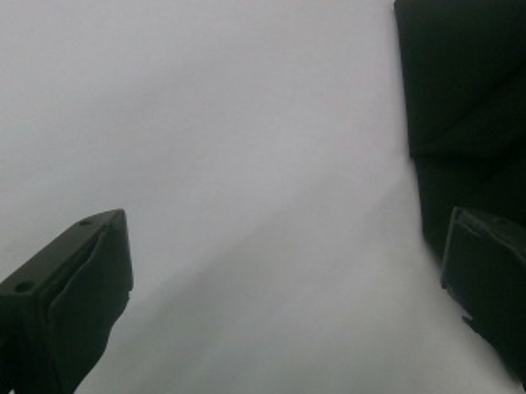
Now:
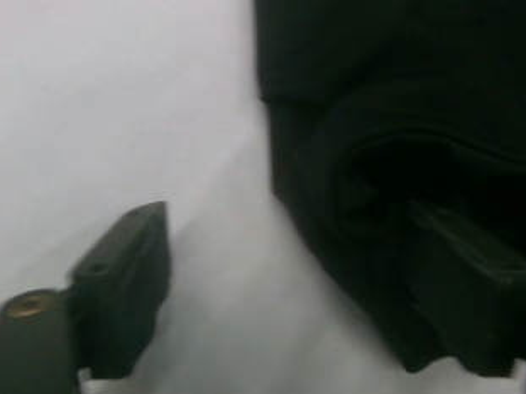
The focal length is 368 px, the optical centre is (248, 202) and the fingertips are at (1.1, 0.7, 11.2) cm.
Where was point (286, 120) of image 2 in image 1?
[436, 176]
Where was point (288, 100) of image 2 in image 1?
[438, 160]
